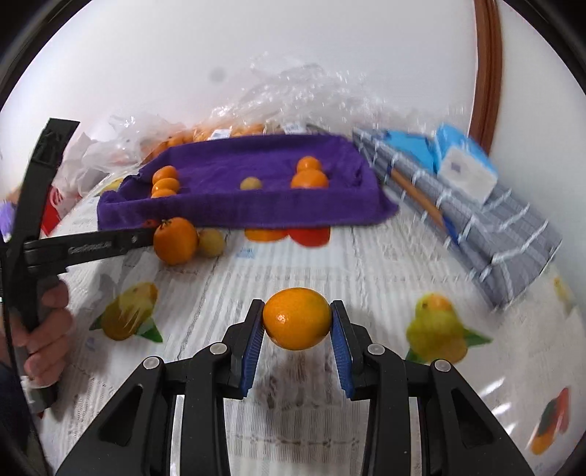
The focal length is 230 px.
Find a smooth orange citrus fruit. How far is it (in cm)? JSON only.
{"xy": [296, 314], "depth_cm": 10.2}
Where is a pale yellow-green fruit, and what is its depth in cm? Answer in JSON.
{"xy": [212, 245], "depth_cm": 18.4}
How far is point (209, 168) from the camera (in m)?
0.326
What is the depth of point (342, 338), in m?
0.089
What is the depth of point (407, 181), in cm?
23.4
